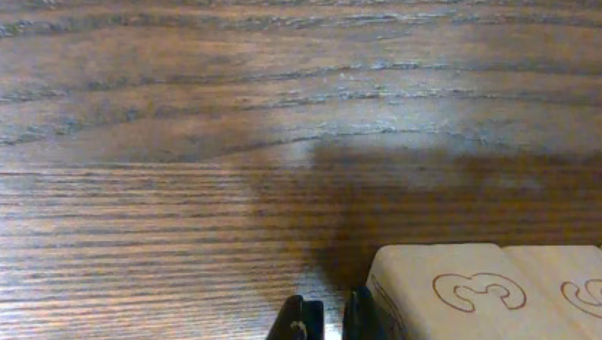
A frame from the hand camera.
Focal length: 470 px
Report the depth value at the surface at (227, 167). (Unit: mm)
81 mm

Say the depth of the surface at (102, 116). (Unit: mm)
72 mm

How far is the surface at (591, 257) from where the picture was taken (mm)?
106 mm

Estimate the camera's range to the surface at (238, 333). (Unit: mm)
100 mm

